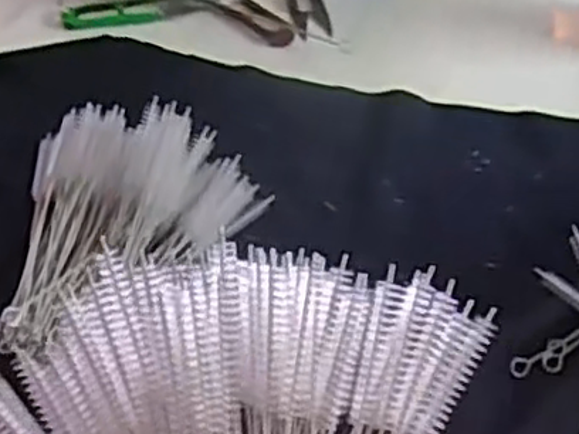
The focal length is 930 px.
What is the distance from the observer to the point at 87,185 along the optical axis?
555mm

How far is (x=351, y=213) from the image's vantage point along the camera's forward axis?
1.896 ft

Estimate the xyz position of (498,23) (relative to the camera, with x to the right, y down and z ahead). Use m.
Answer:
(0.156, -0.145, 0.700)

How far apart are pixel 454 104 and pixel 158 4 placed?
0.787 ft

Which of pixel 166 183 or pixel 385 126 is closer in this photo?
pixel 166 183

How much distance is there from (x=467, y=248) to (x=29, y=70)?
33.5cm

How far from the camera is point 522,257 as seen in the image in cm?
55.2

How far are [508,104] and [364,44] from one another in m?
0.11

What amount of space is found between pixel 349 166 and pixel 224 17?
0.17 metres

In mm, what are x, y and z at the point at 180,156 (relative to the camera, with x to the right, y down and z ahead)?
(-65, -36, 551)

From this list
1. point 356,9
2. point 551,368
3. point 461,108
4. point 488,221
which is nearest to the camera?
point 551,368

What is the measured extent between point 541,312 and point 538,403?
5.7cm

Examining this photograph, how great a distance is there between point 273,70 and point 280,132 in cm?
7.4

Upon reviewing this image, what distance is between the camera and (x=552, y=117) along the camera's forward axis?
0.64 meters

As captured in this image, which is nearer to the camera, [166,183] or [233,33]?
[166,183]

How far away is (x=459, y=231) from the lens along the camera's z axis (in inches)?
22.41

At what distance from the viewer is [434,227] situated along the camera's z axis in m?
0.57

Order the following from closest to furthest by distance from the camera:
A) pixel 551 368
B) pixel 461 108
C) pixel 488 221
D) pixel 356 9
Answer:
pixel 551 368
pixel 488 221
pixel 461 108
pixel 356 9

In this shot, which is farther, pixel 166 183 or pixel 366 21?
pixel 366 21

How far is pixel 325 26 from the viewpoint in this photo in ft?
2.28

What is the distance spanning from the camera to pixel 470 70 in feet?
2.18

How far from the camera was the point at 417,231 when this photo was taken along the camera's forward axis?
1.869 feet

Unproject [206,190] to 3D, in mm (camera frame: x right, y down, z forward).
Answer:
(-50, -16, 553)
